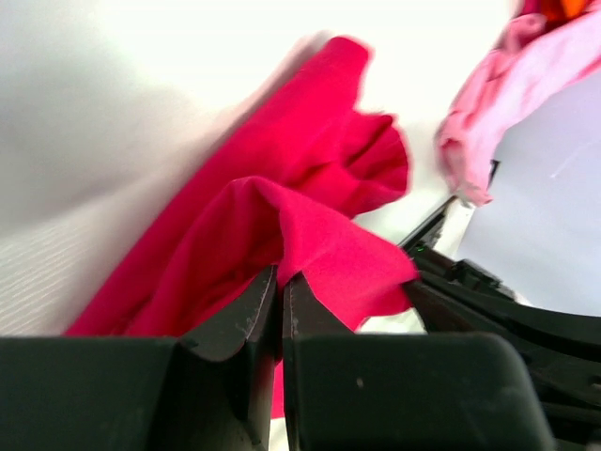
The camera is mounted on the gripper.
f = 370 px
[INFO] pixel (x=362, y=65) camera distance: 8.3 in
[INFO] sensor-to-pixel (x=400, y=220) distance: 18.0 in
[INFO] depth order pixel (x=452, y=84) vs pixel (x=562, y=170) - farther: pixel (x=562, y=170)
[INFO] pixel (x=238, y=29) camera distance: 6.4 in
